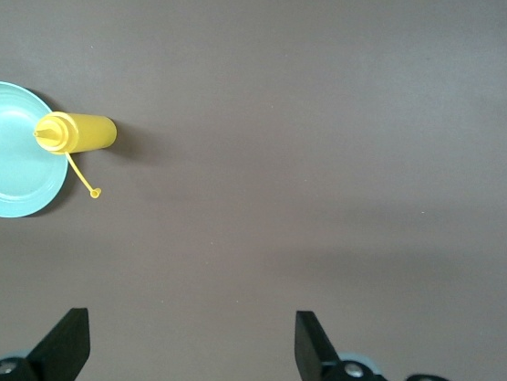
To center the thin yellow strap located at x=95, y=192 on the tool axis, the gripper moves 12.9 centimetres left and 2.8 centimetres up.
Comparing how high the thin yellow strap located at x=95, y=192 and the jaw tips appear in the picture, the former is higher.
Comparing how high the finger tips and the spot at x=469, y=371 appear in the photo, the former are higher.
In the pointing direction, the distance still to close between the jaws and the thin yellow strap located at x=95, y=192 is 25.1 centimetres.
